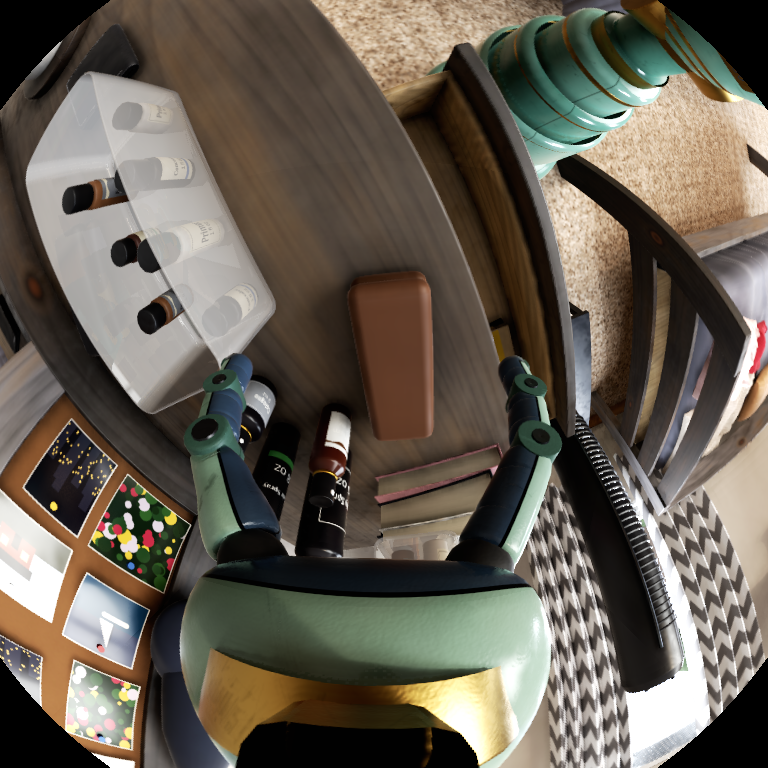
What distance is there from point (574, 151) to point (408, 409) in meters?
0.588

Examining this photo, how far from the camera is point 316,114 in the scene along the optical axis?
137 mm

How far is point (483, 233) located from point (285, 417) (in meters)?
0.423

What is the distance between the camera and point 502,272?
442mm

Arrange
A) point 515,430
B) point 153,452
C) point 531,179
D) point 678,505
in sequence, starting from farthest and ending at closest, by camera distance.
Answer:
1. point 678,505
2. point 153,452
3. point 531,179
4. point 515,430

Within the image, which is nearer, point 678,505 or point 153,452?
point 153,452

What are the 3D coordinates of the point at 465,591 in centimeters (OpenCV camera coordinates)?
(1.0, 2.5, 2.7)

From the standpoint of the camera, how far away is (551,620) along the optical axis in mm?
730

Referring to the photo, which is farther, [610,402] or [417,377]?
[610,402]

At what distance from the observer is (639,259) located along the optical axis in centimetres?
53.8

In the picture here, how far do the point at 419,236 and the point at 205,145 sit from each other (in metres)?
0.199

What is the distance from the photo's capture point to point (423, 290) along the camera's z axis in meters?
0.185

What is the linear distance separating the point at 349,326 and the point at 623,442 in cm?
143.8

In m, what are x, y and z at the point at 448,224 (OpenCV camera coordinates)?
(0.050, -0.123, 0.191)

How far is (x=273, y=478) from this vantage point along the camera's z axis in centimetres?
25.3

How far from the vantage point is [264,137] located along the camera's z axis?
14.4 centimetres

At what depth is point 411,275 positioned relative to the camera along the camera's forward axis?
0.661 ft

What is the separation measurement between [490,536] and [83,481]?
432mm

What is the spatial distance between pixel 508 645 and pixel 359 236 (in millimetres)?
231

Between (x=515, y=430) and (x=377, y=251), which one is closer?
(x=515, y=430)

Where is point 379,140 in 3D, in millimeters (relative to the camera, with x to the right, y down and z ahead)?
(-3, -176, 152)

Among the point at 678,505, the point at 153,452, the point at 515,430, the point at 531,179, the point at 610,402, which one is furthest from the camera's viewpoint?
the point at 610,402

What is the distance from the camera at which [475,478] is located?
31.8cm
